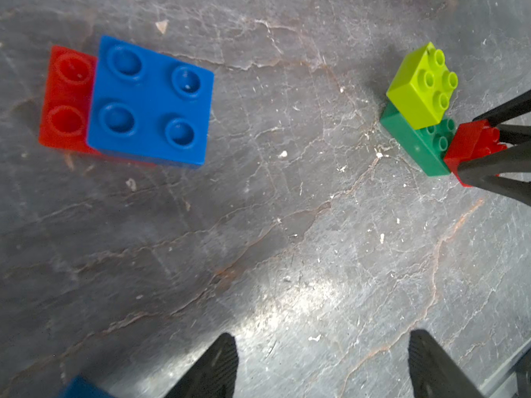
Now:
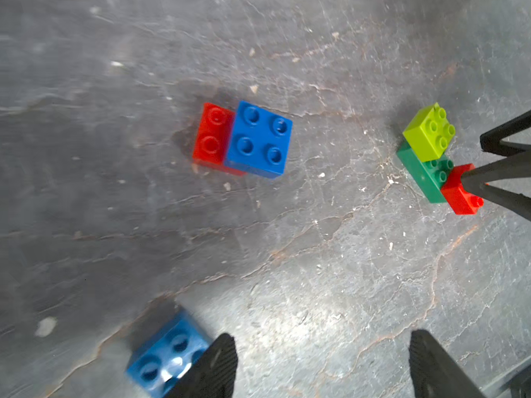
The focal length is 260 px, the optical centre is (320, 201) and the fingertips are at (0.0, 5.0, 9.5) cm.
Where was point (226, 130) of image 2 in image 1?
[89, 92]
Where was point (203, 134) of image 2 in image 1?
[53, 103]
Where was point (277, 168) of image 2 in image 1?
[190, 153]
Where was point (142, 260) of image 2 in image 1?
out of view
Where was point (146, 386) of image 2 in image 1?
out of view
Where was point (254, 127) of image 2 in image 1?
[138, 84]
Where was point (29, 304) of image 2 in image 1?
out of view
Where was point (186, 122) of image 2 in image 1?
[40, 85]
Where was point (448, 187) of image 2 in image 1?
[451, 156]
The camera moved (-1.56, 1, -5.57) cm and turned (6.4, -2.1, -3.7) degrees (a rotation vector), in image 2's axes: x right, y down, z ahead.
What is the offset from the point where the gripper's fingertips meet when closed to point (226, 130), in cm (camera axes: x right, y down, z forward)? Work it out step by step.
Match in image 1: (89, 92)
Lens distortion: small
Without the rotation = (89, 92) rotated by (-6.4, 2.1, 3.7) degrees = (120, 114)
Shift in x = 120 - 226 = -106 px
Pixels from centre = 120 - 320 = -200 px
Depth = (focal length * move right - pixels from centre * move ahead) / shift = (260 * (-1.56) - (-200) * (-5.57)) / (-106) = (-405.6 - 1114) / (-106) = -1519.6 / (-106) = 14.3 cm
Right of the camera ≈ -5.2 cm
Down from the camera ≈ -3.7 cm
From the fingertips = (right, down, depth) - fingertips = (-5.2, -3.7, 14.3) - (0.0, 5.0, 9.5) = (-5.2, -8.7, 4.8) cm
Between the fingers? no
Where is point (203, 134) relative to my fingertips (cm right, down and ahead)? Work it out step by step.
Match in image 1: (53, 103)
Lens distortion: small
Without the rotation = (53, 103) rotated by (-6.4, 2.1, 3.7) degrees = (87, 122)
Shift in x = 87 - 203 = -116 px
Pixels from centre = 87 - 320 = -233 px
Depth = (focal length * move right - pixels from centre * move ahead) / shift = (260 * (-1.56) - (-233) * (-5.57)) / (-116) = (-405.6 - 1297.81) / (-116) = -1703.41 / (-116) = 14.7 cm
Right of the camera ≈ -6.6 cm
Down from the camera ≈ -3.5 cm
From the fingertips = (right, down, depth) - fingertips = (-6.6, -3.5, 14.7) - (0.0, 5.0, 9.5) = (-6.6, -8.5, 5.2) cm
Between the fingers? no
